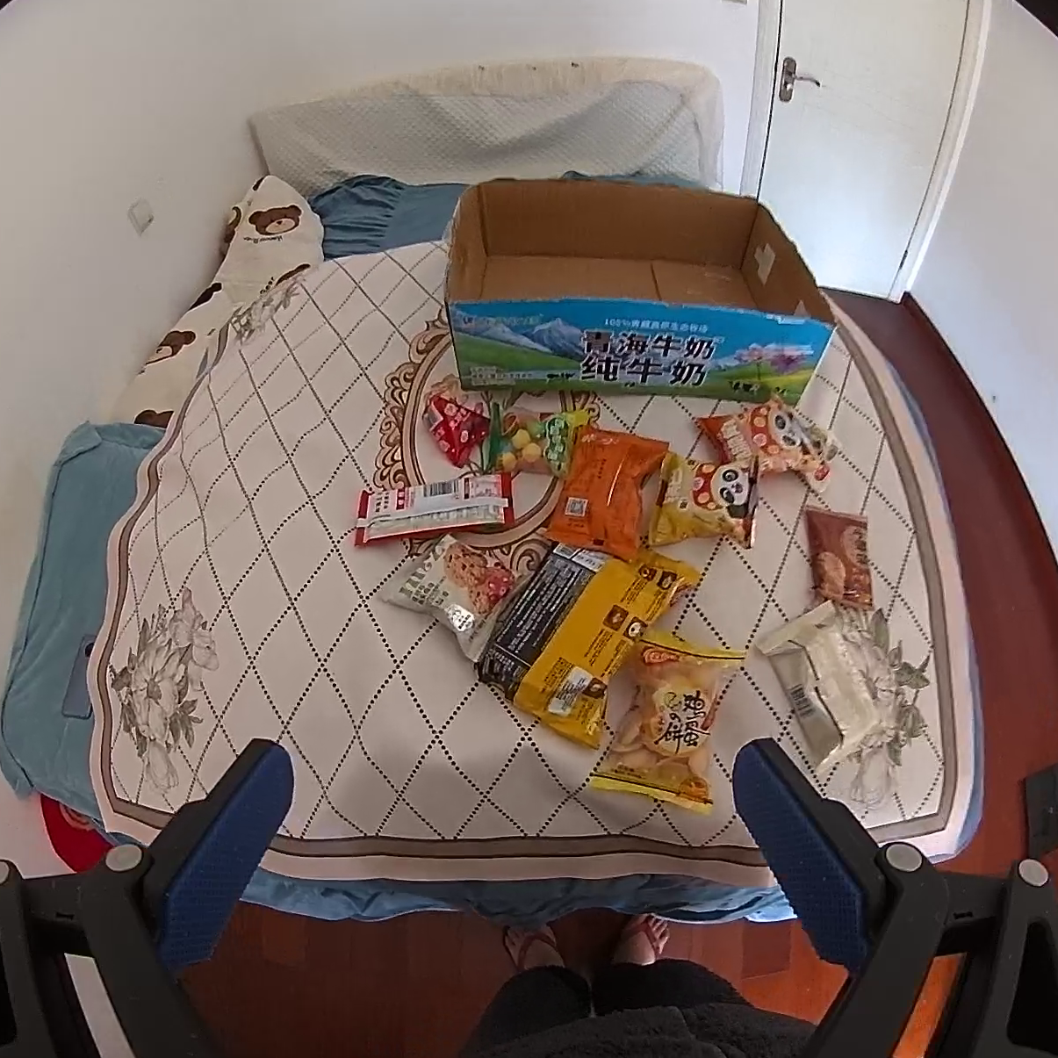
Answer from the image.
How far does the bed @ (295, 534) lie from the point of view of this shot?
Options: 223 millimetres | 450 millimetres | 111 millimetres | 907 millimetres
450 millimetres
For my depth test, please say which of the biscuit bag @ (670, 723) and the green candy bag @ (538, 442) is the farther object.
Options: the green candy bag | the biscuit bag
the green candy bag
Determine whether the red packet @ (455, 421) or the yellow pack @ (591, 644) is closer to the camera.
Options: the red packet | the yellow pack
the yellow pack
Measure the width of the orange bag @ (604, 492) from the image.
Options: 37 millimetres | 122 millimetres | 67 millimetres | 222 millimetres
67 millimetres
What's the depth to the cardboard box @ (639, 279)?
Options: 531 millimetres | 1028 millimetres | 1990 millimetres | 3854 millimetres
531 millimetres
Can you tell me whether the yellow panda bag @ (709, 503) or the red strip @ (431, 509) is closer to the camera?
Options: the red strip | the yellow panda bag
the yellow panda bag
